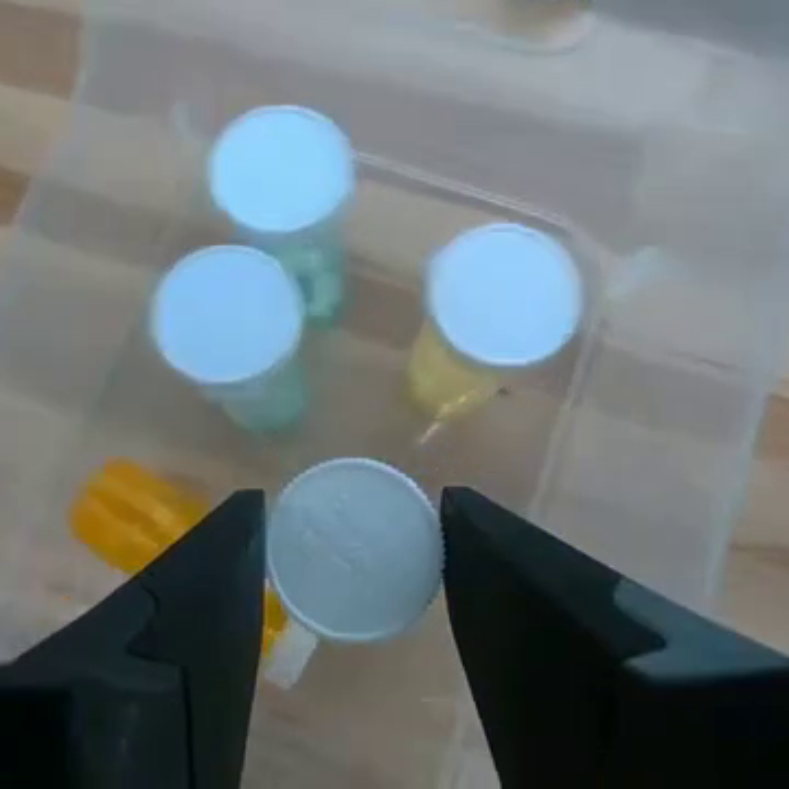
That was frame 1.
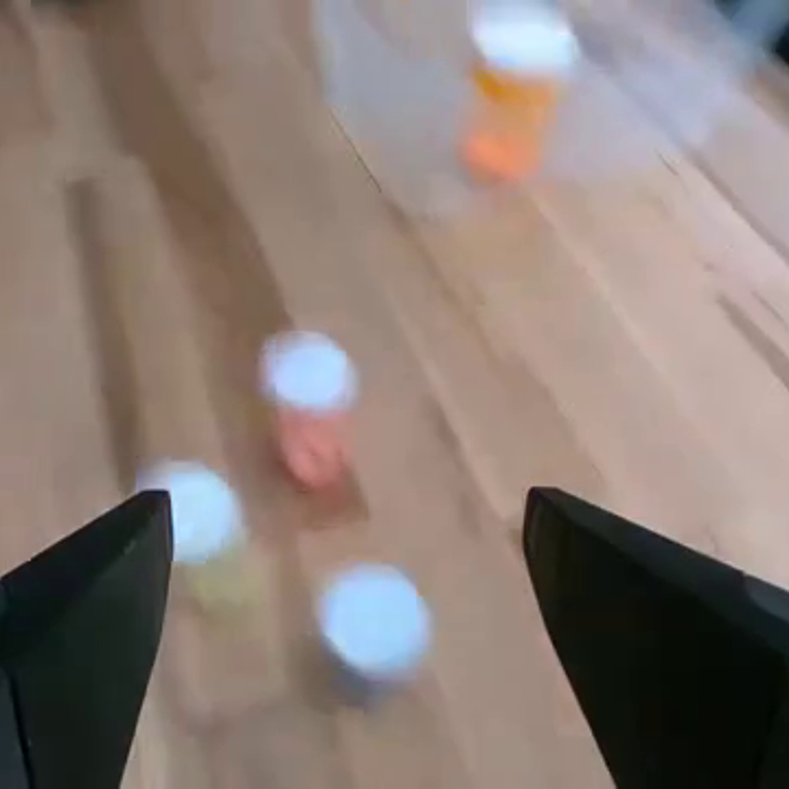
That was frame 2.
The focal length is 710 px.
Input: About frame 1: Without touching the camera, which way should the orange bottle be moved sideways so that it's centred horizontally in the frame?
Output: Right
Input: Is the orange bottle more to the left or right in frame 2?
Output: Right
